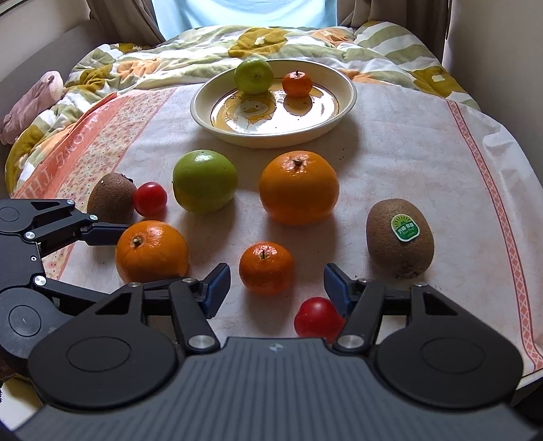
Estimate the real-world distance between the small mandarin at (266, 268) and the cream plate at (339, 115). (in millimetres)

approximately 167 mm

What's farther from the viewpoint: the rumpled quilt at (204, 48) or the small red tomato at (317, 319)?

the rumpled quilt

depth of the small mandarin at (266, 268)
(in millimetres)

approximately 158 mm

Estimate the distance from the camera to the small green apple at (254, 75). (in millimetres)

approximately 298 mm

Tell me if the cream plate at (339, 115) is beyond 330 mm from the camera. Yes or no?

no

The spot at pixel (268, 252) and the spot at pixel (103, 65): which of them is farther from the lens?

the spot at pixel (103, 65)

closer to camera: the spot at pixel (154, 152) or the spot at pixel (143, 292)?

the spot at pixel (143, 292)

